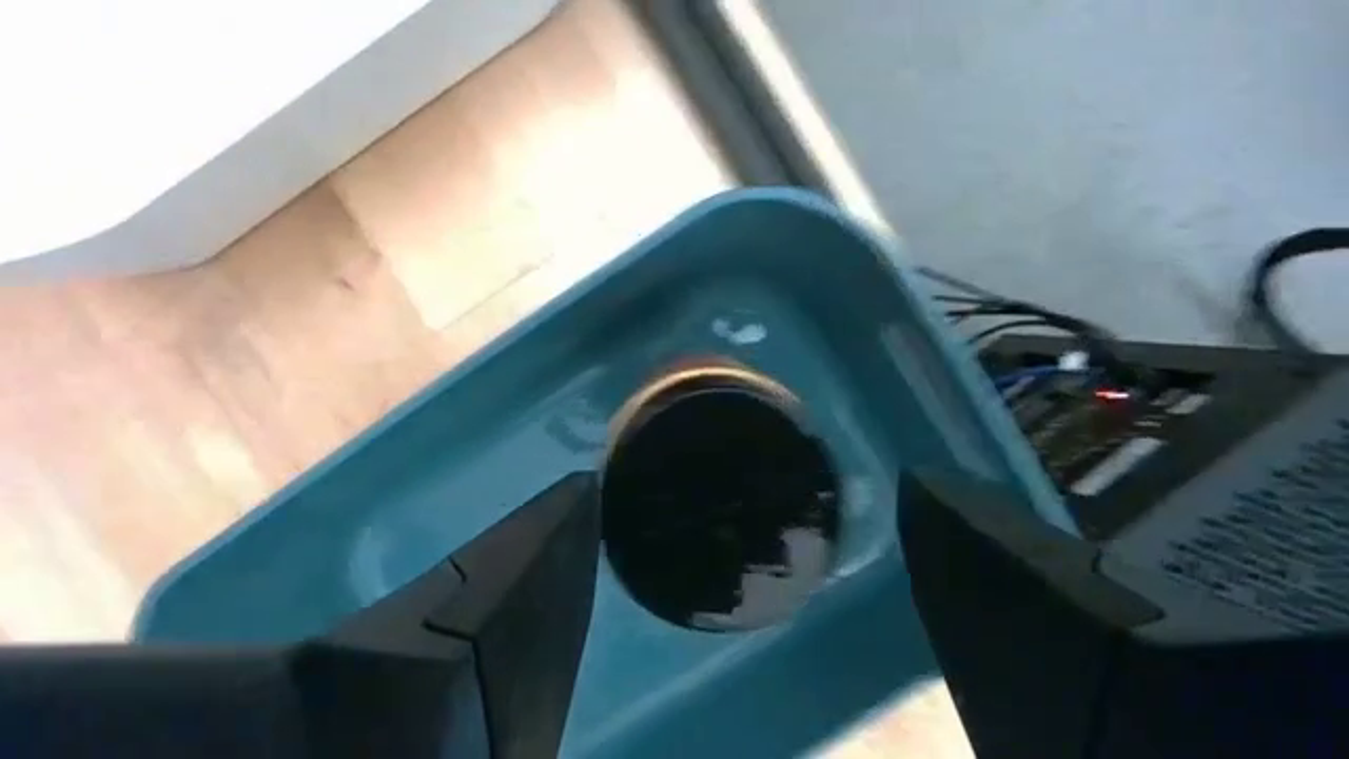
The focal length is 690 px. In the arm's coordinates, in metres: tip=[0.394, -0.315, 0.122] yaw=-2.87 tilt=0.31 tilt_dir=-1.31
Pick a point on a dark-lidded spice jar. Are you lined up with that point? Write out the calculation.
Dark-lidded spice jar: pixel (719, 502)
Where the gripper would land: (736, 476)
Gap right in the image ≈ -0.003 m
Gap up in the image ≈ -0.004 m
Image right, in the arm's axes = (cos(yaw), sin(yaw)) = (cos(-2.87), sin(-2.87)) = (-0.963, -0.268)
Image up, in the arm's axes = (-sin(yaw), cos(yaw)) = (0.268, -0.963)
Move = gap right × image right + gap up × image up = -0.003 × (-0.963, -0.268) + (-0.004) × (0.268, -0.963) = (0.002, 0.005) m
Goal = tip + move = (0.394, -0.315) + (0.002, 0.005) = (0.396, -0.310) m
Length of the move = √(0.002² + 0.005²) = 0.005 m
Lined up (within 0.02 m)? 0.005 < 0.02, so yes
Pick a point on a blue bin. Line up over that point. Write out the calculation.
Blue bin: pixel (277, 570)
Where the gripper would land: (736, 476)
Gap right in the image ≈ -0.124 m
Gap up in the image ≈ -0.039 m
Image right, in the arm's axes = (cos(yaw), sin(yaw)) = (cos(-2.87), sin(-2.87)) = (-0.963, -0.268)
Image up, in the arm's axes = (-sin(yaw), cos(yaw)) = (0.268, -0.963)
Move = gap right × image right + gap up × image up = -0.124 × (-0.963, -0.268) + (-0.039) × (0.268, -0.963) = (0.109, 0.071) m
Goal = tip + move = (0.394, -0.315) + (0.109, 0.071) = (0.503, -0.244) m
Length of the move = √(0.109² + 0.071²) = 0.130 m
Already lined up (within 0.02 m)? 0.130 ≥ 0.02, so no
